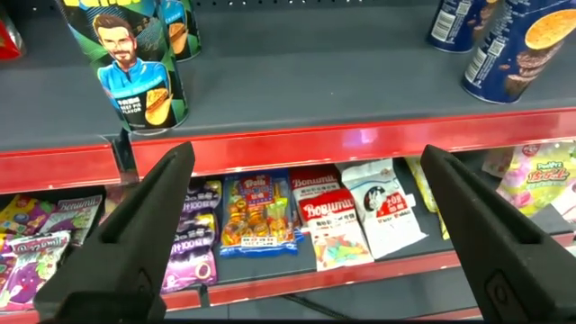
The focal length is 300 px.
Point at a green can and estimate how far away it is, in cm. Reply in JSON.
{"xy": [119, 30], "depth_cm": 21.5}
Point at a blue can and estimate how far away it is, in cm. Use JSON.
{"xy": [535, 23], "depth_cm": 27.6}
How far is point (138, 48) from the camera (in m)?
0.227
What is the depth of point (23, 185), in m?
0.287
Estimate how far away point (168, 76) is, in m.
0.259
